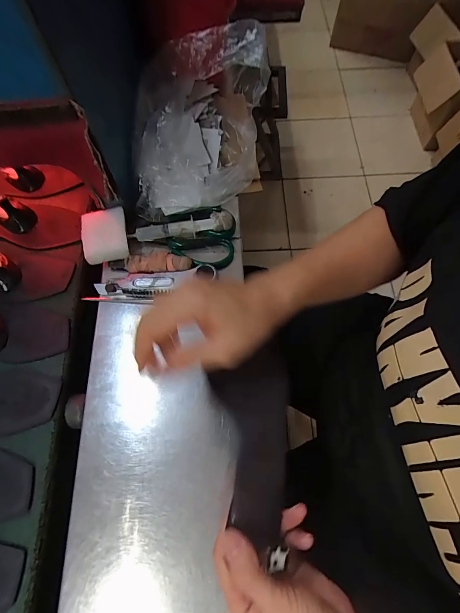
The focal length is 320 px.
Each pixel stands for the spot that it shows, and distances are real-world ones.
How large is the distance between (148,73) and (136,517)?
23.75 inches

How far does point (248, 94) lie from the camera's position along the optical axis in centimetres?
55.7

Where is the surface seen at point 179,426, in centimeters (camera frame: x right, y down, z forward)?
(-5.7, 13.7, 36.5)

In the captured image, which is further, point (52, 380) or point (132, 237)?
point (132, 237)

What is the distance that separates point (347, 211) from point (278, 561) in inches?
62.70

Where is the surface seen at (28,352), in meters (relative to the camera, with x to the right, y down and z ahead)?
(-0.266, 0.061, 0.422)

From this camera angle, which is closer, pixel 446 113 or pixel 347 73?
pixel 446 113

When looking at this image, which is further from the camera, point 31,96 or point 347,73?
point 347,73

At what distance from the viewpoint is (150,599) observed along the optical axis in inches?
12.07

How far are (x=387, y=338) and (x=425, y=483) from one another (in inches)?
3.99

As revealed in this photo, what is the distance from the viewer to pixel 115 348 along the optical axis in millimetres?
403

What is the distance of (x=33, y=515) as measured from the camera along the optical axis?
0.35 metres

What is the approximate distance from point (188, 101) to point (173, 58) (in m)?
0.06

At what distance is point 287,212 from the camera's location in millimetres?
1564

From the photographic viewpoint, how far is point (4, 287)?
455 mm

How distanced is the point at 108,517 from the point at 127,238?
1.085 ft

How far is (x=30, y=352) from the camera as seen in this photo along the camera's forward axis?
421mm

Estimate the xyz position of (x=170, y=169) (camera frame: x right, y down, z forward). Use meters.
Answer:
(-0.081, -0.185, 0.430)

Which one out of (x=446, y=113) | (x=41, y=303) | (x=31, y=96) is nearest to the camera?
(x=31, y=96)

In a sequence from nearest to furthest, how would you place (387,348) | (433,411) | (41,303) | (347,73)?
(433,411) < (387,348) < (41,303) < (347,73)

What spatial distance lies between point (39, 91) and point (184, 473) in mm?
404

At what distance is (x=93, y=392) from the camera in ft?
1.27

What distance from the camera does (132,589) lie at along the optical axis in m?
0.31
